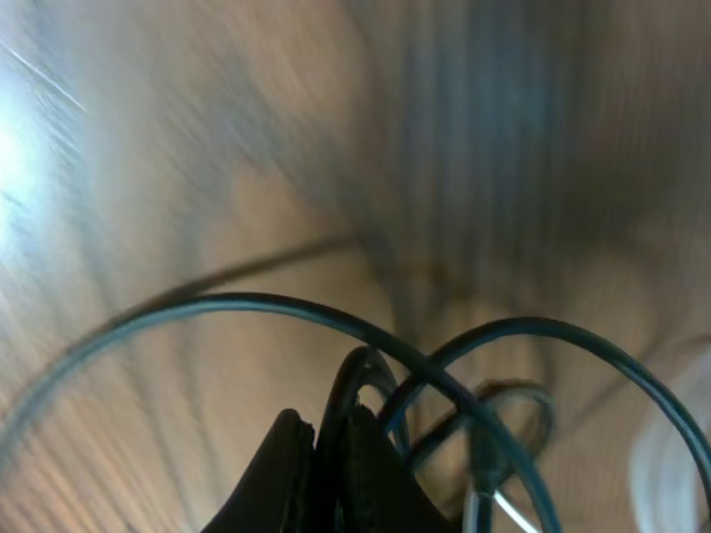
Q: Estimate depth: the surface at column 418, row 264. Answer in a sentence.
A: Relative to the camera, the surface at column 418, row 264 sits at a depth of 0.138 m.
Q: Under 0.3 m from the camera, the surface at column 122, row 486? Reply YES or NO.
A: YES
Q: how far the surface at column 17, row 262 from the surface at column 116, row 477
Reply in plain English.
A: Straight-line distance, the surface at column 17, row 262 to the surface at column 116, row 477: 0.077 m.
